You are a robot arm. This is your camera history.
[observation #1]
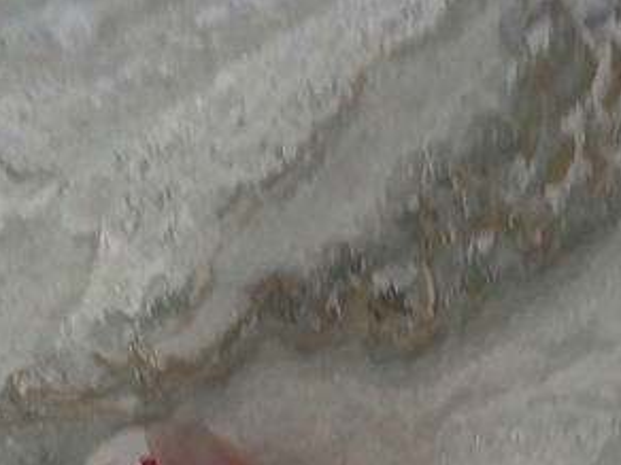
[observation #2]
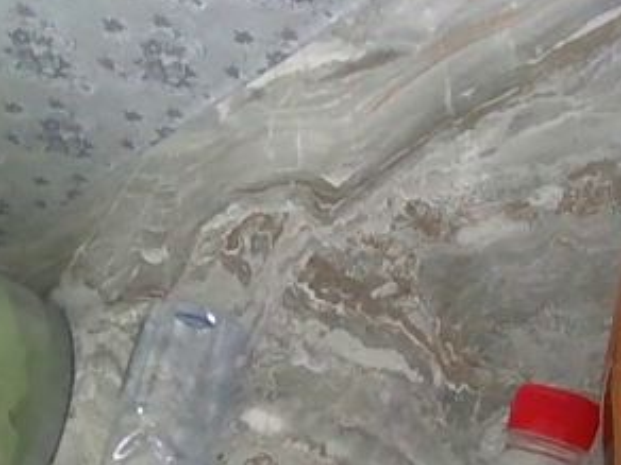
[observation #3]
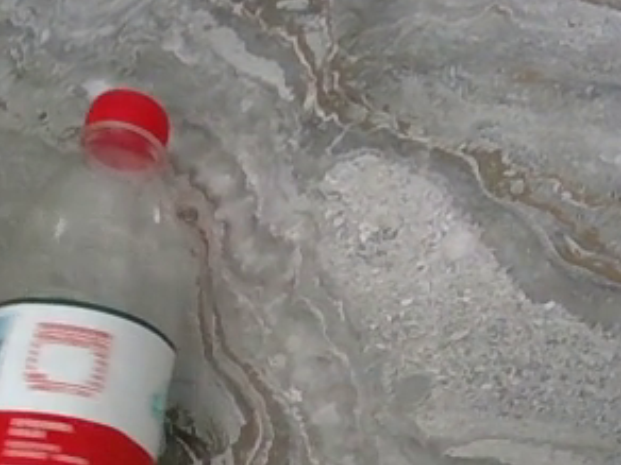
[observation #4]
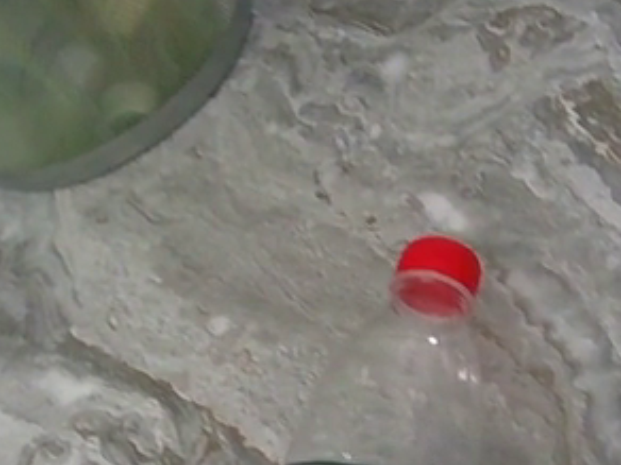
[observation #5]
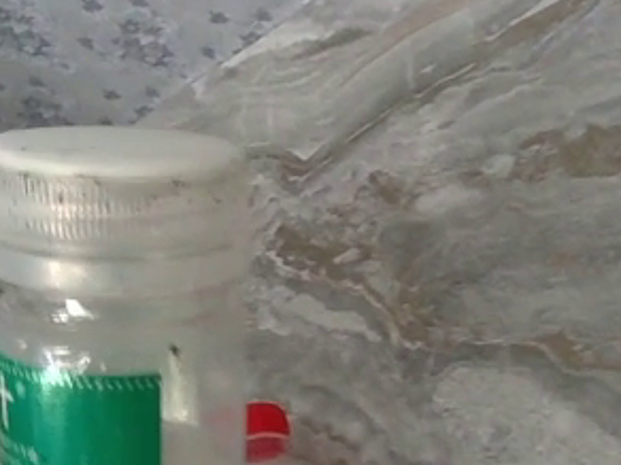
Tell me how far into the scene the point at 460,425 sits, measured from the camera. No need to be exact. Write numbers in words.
thirty-six centimetres

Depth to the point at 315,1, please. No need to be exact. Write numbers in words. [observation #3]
thirty-eight centimetres

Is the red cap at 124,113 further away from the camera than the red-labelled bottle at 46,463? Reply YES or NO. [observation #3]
YES

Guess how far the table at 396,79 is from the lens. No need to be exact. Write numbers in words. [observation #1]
twenty-two centimetres

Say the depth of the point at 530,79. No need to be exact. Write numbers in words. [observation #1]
twenty-one centimetres

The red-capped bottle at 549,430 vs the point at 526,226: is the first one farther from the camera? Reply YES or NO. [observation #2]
NO

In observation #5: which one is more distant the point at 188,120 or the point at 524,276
the point at 188,120

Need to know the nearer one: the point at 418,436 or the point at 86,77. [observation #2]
the point at 418,436

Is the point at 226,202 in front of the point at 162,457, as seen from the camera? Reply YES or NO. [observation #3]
NO

